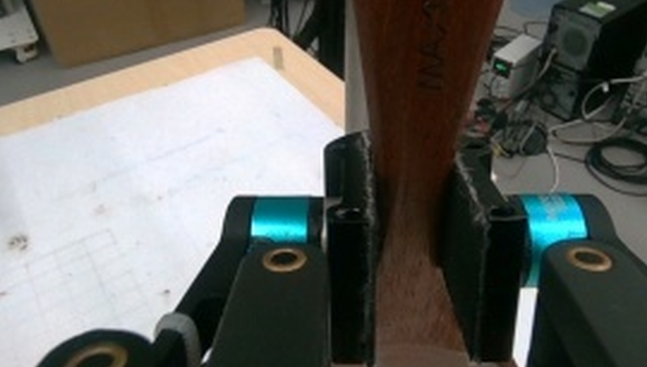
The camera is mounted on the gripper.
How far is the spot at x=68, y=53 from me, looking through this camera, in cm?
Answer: Close to 199 cm.
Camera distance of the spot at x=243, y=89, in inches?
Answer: I'd estimate 26 in.
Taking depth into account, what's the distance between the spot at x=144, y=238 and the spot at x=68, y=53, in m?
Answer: 1.78 m or so.
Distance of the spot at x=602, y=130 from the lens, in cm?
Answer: Maybe 163 cm.
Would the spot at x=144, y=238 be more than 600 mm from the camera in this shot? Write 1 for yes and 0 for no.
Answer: 0
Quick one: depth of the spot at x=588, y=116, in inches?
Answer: I'd estimate 65 in.
